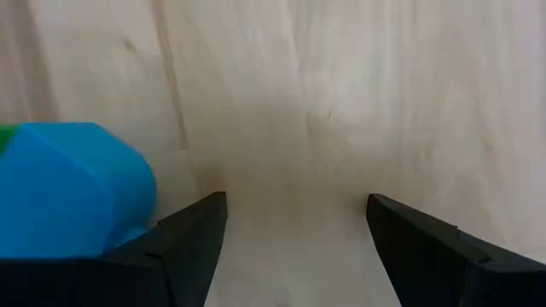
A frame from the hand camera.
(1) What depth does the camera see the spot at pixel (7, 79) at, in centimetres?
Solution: 10.4 centimetres
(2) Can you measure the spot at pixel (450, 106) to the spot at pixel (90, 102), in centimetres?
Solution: 14.0 centimetres
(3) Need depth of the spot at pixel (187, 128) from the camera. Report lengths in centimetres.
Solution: 10.7 centimetres
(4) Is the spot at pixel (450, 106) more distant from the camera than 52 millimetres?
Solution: yes
